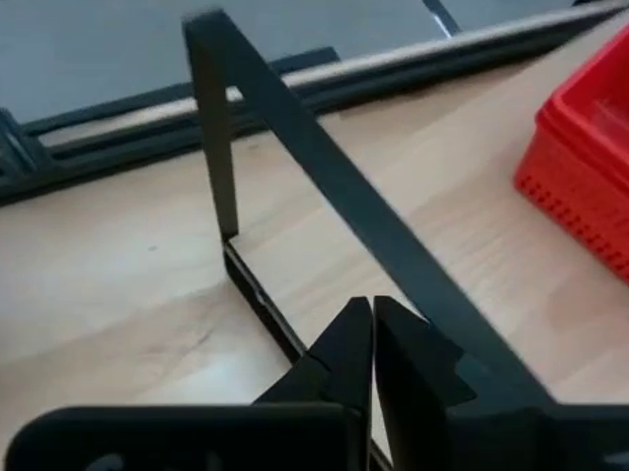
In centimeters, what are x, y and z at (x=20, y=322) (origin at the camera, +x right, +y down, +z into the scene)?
(-16.0, 4.7, 24.6)

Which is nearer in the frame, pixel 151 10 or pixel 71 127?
pixel 71 127

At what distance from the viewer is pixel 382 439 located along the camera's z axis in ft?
0.664

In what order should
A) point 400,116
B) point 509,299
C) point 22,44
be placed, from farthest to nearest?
point 22,44
point 400,116
point 509,299

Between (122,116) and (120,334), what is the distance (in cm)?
13.9

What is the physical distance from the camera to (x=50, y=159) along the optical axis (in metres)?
0.266

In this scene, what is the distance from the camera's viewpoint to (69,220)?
0.897 ft

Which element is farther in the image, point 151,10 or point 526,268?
point 151,10

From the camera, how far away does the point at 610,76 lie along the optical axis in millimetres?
269

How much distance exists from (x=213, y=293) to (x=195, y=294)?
0.010 m

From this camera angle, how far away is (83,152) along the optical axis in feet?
0.913

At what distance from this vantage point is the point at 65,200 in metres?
0.278

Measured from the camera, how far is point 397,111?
340 mm

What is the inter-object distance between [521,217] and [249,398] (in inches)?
7.41

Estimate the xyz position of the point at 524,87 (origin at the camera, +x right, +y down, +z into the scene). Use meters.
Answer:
(0.149, -0.105, 0.312)

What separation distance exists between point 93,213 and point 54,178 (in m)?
0.029

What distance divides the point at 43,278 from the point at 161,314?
2.74 inches

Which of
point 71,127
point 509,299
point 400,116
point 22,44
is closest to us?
point 509,299

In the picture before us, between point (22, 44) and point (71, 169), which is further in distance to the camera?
point (22, 44)

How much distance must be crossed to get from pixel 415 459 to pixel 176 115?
0.271 metres

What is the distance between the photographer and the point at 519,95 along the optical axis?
1.007 ft

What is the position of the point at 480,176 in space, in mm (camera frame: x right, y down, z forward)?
(102, -37, 272)

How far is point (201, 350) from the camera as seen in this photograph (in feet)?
0.823
